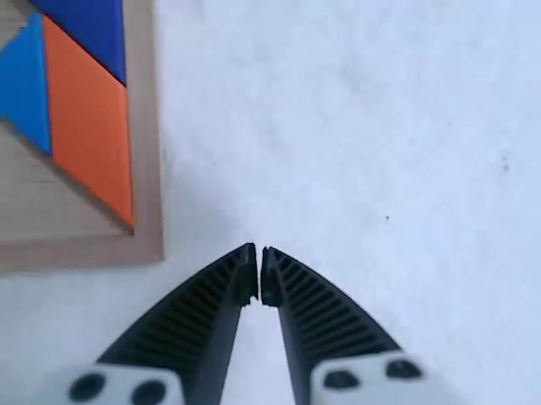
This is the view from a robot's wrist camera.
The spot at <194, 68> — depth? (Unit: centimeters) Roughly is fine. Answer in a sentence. Measured from the camera, the spot at <194, 68> is 14 cm away.
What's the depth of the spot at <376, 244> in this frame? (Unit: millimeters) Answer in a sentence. The spot at <376, 244> has a depth from the camera of 142 mm.
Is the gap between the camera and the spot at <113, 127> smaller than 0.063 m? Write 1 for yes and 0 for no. 0
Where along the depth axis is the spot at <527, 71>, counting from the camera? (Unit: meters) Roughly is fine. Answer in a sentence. The z-distance from the camera to the spot at <527, 71> is 0.14 m.
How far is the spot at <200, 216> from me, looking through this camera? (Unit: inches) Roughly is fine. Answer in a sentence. The spot at <200, 216> appears at a camera distance of 5 in.
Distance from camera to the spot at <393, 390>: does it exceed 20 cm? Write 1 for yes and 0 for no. 0
